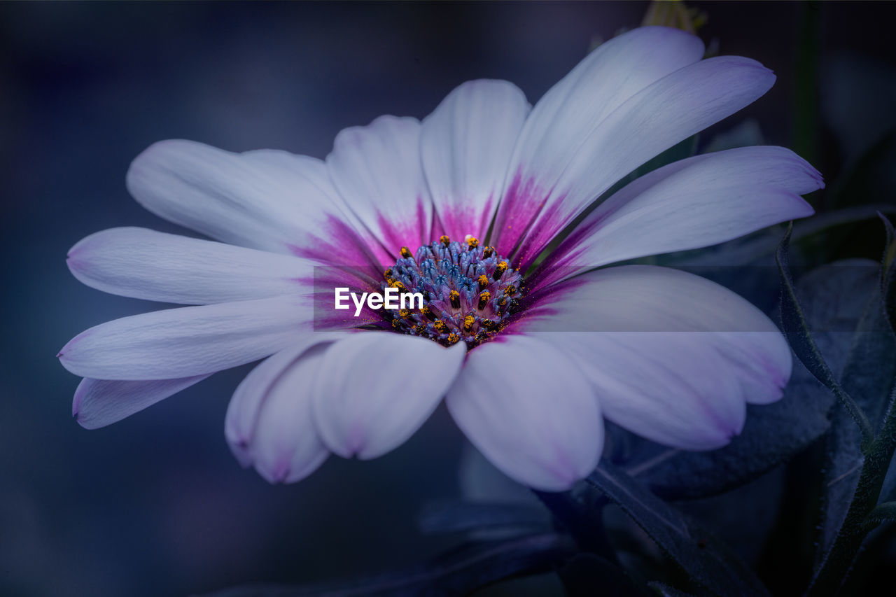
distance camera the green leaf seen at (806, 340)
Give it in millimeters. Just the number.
81
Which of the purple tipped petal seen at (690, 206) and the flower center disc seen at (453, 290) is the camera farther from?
flower center disc
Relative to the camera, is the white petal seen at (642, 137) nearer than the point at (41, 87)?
yes
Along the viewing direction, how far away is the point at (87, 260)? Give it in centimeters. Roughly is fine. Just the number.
9
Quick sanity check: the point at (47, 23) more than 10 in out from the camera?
no
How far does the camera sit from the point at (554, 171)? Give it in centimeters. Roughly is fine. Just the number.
10
